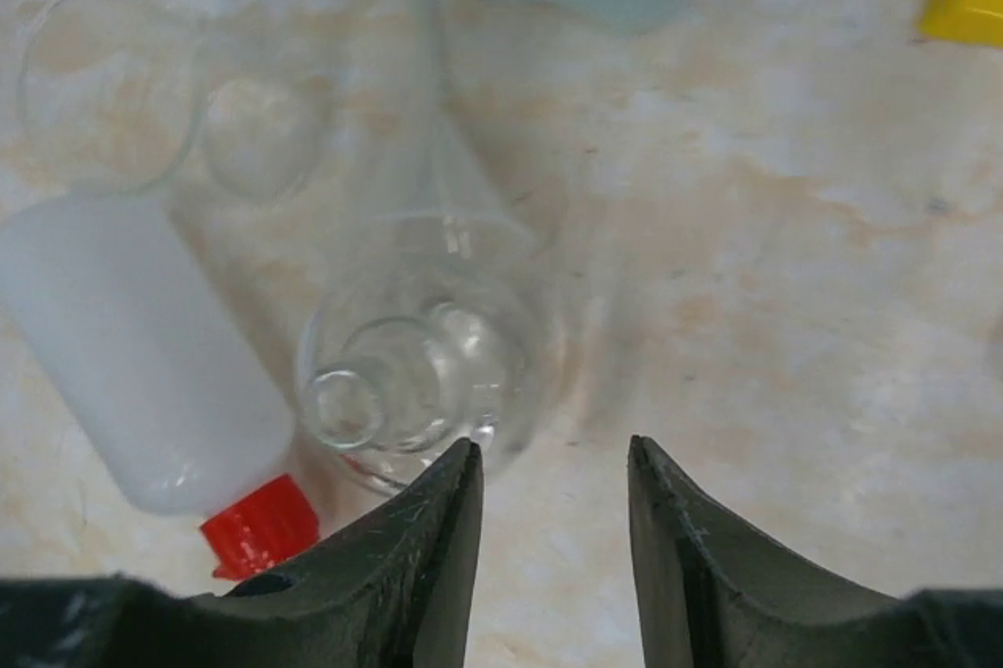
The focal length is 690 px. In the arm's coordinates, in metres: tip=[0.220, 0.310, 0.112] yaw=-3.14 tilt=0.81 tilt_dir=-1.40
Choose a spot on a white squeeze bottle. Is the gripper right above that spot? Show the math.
White squeeze bottle: at (92, 273)
Going straight down, the gripper lands at: (609, 395)
Error right in the picture ≈ -0.162 m
Error up in the picture ≈ 0.042 m
Picture right, in the arm's axes = (cos(yaw), sin(yaw)) = (cos(-3.14), sin(-3.14)) = (-1.000, -0.002)
Picture up, in the arm's axes = (-sin(yaw), cos(yaw)) = (0.002, -1.000)
Move = error right × picture right + error up × picture up = -0.162 × (-1.000, -0.002) + 0.042 × (0.002, -1.000) = (0.162, -0.042) m
New position = tip + move = (0.220, 0.310) + (0.162, -0.042) = (0.382, 0.268) m
Length of the move = √(0.162² + (-0.042)²) = 0.167 m
Lined up (within 0.02 m)? 0.167 ≥ 0.02, so no
